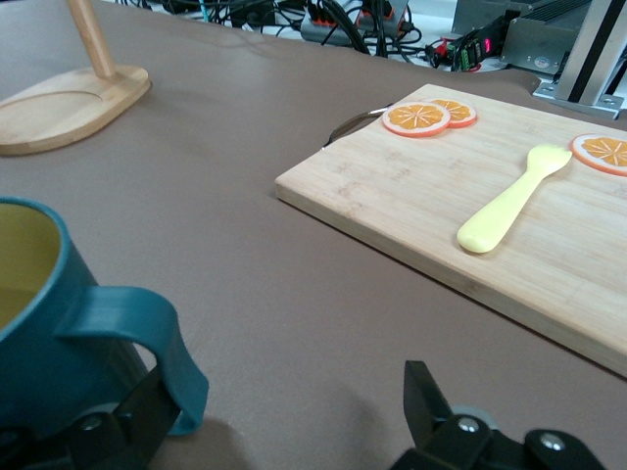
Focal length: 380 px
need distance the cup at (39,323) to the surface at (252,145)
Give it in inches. around 11.2 in
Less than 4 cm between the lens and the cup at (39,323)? nope
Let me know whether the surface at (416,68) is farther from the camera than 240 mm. yep
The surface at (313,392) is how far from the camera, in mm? around 177 mm
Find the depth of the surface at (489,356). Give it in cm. around 18.7 cm
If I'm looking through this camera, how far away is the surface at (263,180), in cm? around 30.9 cm
